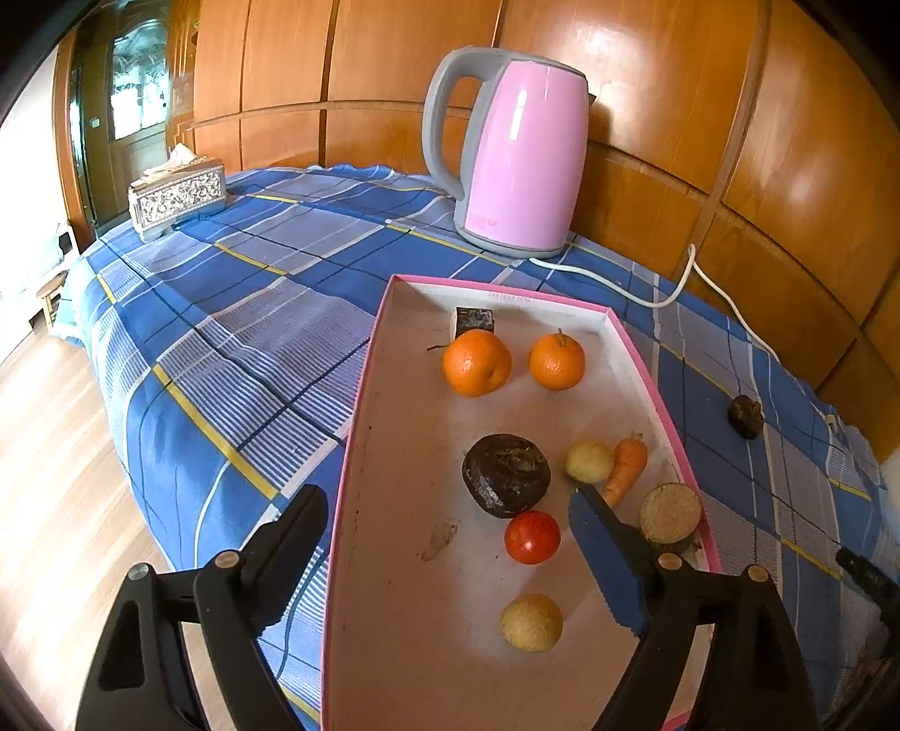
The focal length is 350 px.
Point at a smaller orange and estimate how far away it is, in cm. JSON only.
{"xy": [557, 356], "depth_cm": 21.1}
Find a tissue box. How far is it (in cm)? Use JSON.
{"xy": [195, 179], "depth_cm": 35.5}
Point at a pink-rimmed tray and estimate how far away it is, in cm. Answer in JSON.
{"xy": [417, 650], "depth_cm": 11.6}
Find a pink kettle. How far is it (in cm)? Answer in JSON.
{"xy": [513, 191], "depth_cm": 31.9}
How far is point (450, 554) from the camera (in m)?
0.149
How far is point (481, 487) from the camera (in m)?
0.155
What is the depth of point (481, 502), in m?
0.156
